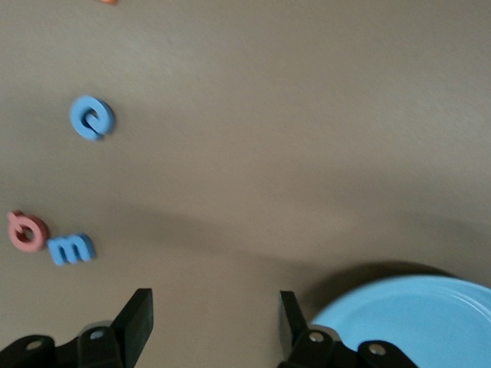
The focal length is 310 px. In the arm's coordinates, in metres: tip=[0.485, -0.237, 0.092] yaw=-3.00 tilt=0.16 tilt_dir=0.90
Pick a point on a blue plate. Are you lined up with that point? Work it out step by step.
Blue plate: at (434, 316)
Where the gripper would land: (236, 245)
Gap right in the picture ≈ 0.159 m
Gap up in the picture ≈ -0.053 m
Picture right, in the arm's axes = (cos(yaw), sin(yaw)) = (cos(-3.00), sin(-3.00)) = (-0.990, -0.141)
Picture up, in the arm's axes = (-sin(yaw), cos(yaw)) = (0.141, -0.990)
Move = gap right · picture right + gap up · picture up = 0.159 · (-0.990, -0.141) + (-0.053) · (0.141, -0.990) = (-0.165, 0.030) m
Goal = tip + move = (0.485, -0.237) + (-0.165, 0.030) = (0.320, -0.207) m
Distance to move = √((-0.165)² + 0.030²) = 0.168 m
Lined up (within 0.02 m)? 0.168 ≥ 0.02, so no
